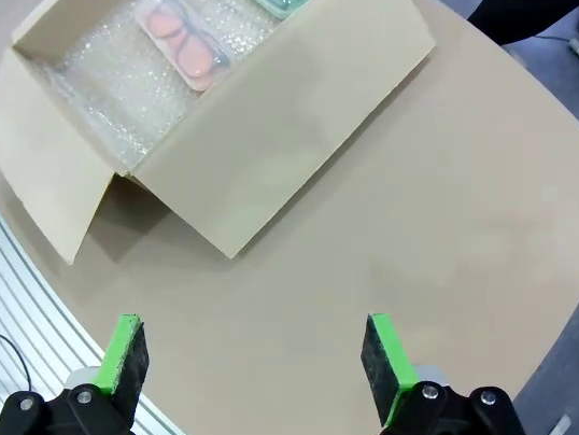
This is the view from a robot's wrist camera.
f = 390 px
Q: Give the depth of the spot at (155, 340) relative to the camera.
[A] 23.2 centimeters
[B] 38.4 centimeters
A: B
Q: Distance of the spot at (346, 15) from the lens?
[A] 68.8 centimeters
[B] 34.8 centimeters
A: B
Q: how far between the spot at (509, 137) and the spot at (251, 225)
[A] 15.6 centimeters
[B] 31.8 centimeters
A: B
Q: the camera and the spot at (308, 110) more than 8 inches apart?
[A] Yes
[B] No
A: A
